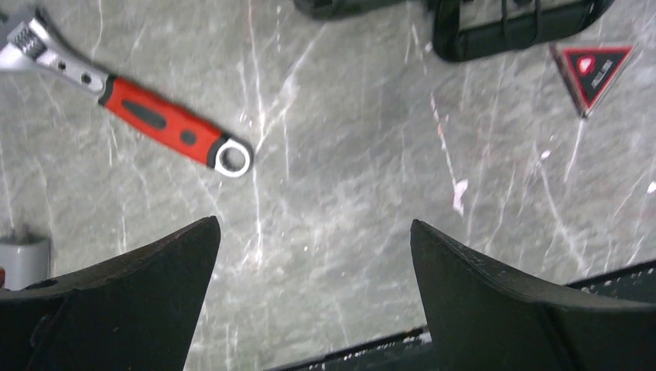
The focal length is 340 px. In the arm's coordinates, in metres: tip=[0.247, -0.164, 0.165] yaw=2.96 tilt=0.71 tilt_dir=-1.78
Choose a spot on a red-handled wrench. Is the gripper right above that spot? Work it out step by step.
Red-handled wrench: at (32, 52)
Going straight down, the gripper lands at: (316, 176)
Offset right in the picture ≈ -0.230 m
Offset up in the picture ≈ 0.101 m
Picture right, in the arm's axes = (cos(yaw), sin(yaw)) = (cos(2.96), sin(2.96)) = (-0.984, 0.181)
Picture up, in the arm's axes = (-sin(yaw), cos(yaw)) = (-0.181, -0.984)
Move = offset right * picture right + offset up * picture up = -0.230 * (-0.984, 0.181) + 0.101 * (-0.181, -0.984) = (0.208, -0.141) m
Target = tip + move = (0.247, -0.164) + (0.208, -0.141) = (0.455, -0.305) m
Distance to move = sqrt(0.208^2 + (-0.141)^2) = 0.251 m
Lined up (within 0.02 m)? 0.251 >= 0.02, so no
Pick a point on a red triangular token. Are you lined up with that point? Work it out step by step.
Red triangular token: at (591, 66)
Going straight down, the gripper lands at: (316, 176)
Offset right in the picture ≈ 0.226 m
Offset up in the picture ≈ 0.095 m
Picture right, in the arm's axes = (cos(yaw), sin(yaw)) = (cos(2.96), sin(2.96)) = (-0.984, 0.181)
Picture up, in the arm's axes = (-sin(yaw), cos(yaw)) = (-0.181, -0.984)
Move = offset right * picture right + offset up * picture up = 0.226 * (-0.984, 0.181) + 0.095 * (-0.181, -0.984) = (-0.240, -0.053) m
Target = tip + move = (0.247, -0.164) + (-0.240, -0.053) = (0.007, -0.217) m
Distance to move = sqrt((-0.240)^2 + (-0.053)^2) = 0.246 m
Lined up (within 0.02 m)? 0.246 >= 0.02, so no
